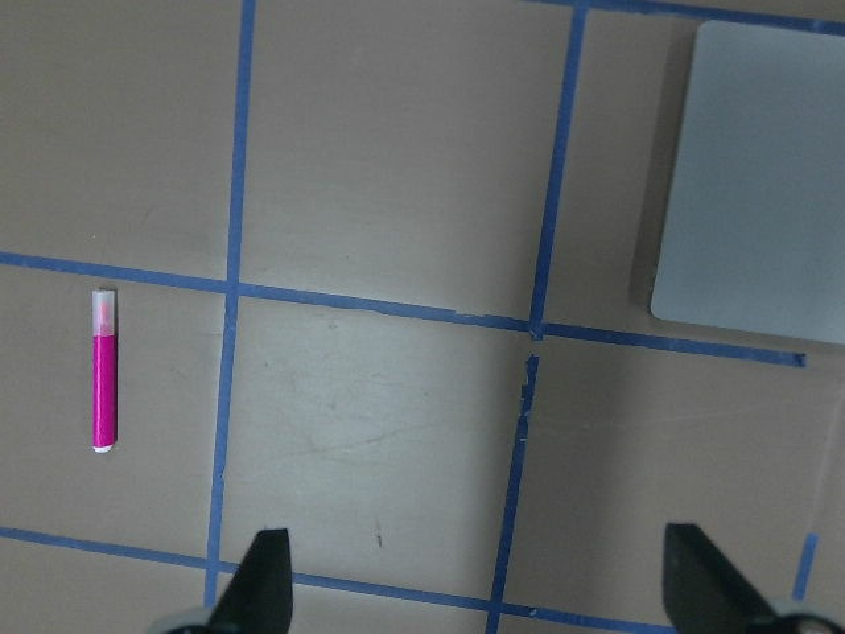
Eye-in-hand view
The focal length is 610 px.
Robot self-check: advance 700mm in gripper direction; still short of the pen? True or false? false
How far must the arm move sideways so the gripper is aligned with the pen? left by 274mm
